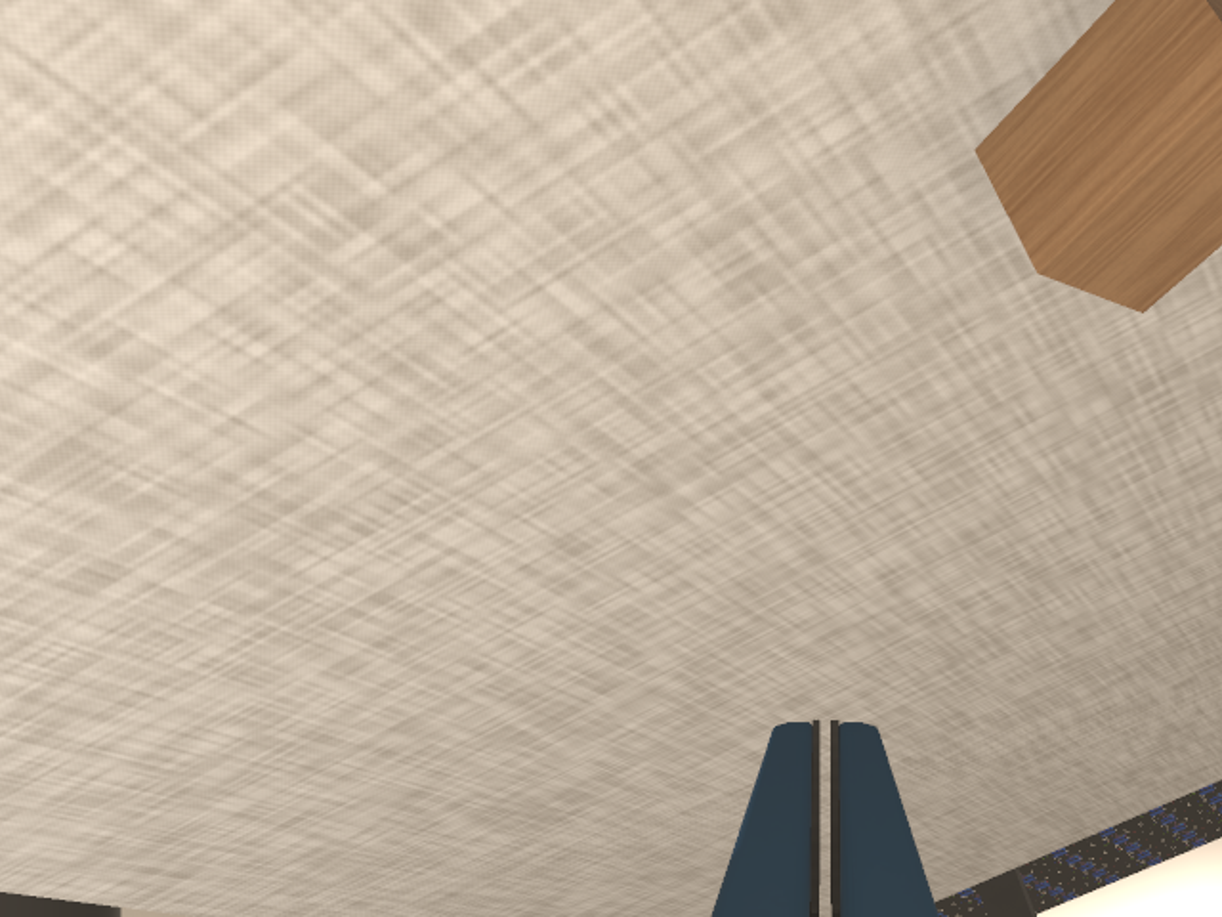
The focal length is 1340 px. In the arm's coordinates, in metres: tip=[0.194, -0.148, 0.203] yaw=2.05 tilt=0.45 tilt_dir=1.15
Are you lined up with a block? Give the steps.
Block: pixel (1156, 144)
Going straight down, the gripper lands at: (599, 18)
Offset right in the picture ≈ 0.076 m
Offset up in the picture ≈ -0.021 m
Picture right, in the arm's axes = (cos(yaw), sin(yaw)) = (cos(2.05), sin(2.05)) = (-0.461, 0.887)
Picture up, in the arm's axes = (-sin(yaw), cos(yaw)) = (-0.887, -0.461)
Move = offset right × picture right + offset up × picture up = 0.076 × (-0.461, 0.887) + (-0.021) × (-0.887, -0.461) = (-0.016, 0.077) m
Goal = tip + move = (0.194, -0.148) + (-0.016, 0.077) = (0.178, -0.071) m
Distance to move = √((-0.016)² + 0.077²) = 0.079 m
Lined up (within 0.02 m)? 0.079 ≥ 0.02, so no
